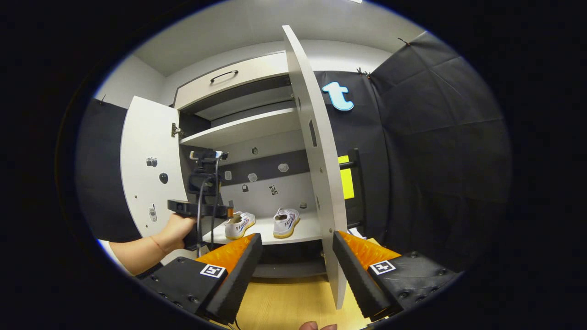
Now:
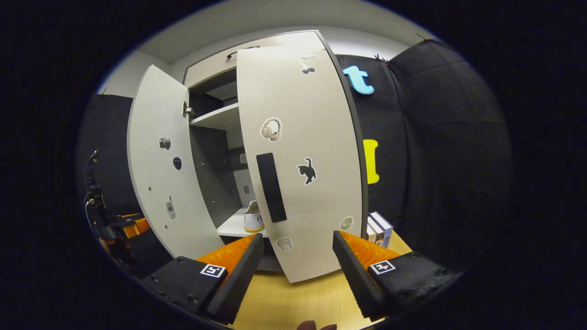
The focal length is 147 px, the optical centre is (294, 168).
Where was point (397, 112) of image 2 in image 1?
[378, 126]
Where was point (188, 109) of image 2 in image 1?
[177, 129]
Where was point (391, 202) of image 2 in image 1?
[376, 214]
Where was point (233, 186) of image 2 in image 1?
[219, 200]
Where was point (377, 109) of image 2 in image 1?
[357, 125]
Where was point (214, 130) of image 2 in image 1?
[202, 148]
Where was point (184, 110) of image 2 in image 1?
[173, 131]
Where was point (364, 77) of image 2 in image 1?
[344, 93]
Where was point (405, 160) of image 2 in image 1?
[387, 172]
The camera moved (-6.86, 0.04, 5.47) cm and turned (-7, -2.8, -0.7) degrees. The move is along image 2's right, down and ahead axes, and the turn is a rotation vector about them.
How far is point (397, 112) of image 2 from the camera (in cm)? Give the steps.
In image 1: (378, 126)
Lens distortion: too large to triangulate
Depth by eye ≈ 79.2 cm
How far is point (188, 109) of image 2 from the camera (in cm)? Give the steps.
In image 1: (177, 129)
Lens distortion: too large to triangulate
Depth by eye ≈ 36.8 cm
